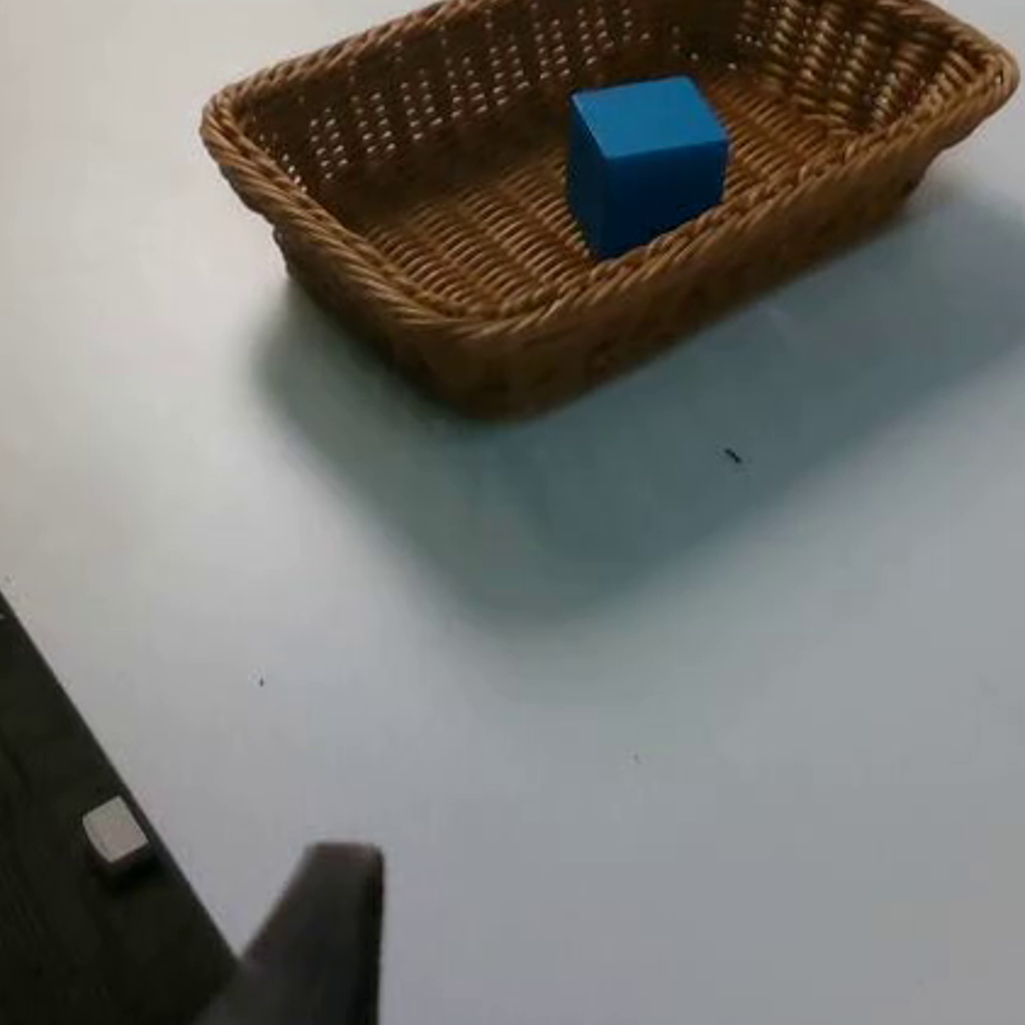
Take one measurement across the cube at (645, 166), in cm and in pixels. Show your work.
True size: about 6.5 cm
Opposite edges: (567, 179), (726, 154)
Apparent size = sqrt((726 - 567)^2 + (179 - 154)^2) = 161 px
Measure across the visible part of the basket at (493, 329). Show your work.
True size: about 29.0 cm
Opposite edges: (299, 286), (933, 5)
Apparent size = sqrt((933 - 299)^2 + (286 - 5)^2) = 693 px
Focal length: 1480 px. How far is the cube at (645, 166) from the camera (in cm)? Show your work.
Distance from the camera = focal length * true size / apparent size = 1480 * 6.5 / 161 = 59.8 cm
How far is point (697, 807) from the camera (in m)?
0.446
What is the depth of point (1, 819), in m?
1.329
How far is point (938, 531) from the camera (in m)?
0.519
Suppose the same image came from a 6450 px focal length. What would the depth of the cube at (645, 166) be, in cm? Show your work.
Distance from the camera = focal length * true size / apparent size = 6450 * 6.5 / 161 = 260.4 cm
